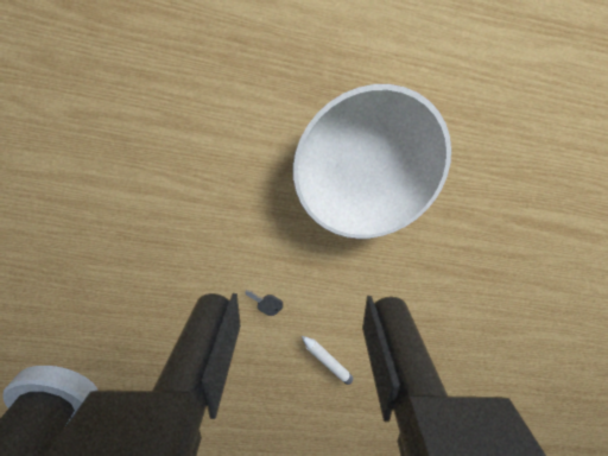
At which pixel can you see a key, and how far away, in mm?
[266, 303], 283 mm

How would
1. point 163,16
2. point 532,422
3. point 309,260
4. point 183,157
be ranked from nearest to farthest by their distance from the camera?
point 163,16 → point 183,157 → point 309,260 → point 532,422

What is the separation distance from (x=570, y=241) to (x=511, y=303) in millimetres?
81

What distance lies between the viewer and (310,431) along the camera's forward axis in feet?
1.351

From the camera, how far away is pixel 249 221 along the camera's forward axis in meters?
0.242

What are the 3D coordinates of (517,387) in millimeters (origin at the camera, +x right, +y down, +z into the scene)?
(279, 209, 376)

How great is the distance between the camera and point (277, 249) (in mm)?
257

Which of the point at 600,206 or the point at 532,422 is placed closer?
the point at 600,206

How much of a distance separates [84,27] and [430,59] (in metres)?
0.216

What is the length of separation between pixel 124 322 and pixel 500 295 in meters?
0.386

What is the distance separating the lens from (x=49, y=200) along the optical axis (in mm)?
226

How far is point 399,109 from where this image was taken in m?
0.192

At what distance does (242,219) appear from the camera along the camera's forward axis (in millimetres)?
240

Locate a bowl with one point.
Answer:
[372,160]

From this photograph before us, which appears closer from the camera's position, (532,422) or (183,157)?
(183,157)

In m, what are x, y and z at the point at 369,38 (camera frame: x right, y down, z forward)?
(0.042, -0.119, 0.181)

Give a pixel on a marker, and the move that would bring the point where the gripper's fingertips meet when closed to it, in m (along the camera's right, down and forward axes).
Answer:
(328, 360), offset (0.028, 0.115, 0.210)

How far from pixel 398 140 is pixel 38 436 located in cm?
43.8

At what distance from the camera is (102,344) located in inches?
12.16

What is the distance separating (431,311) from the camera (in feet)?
0.989
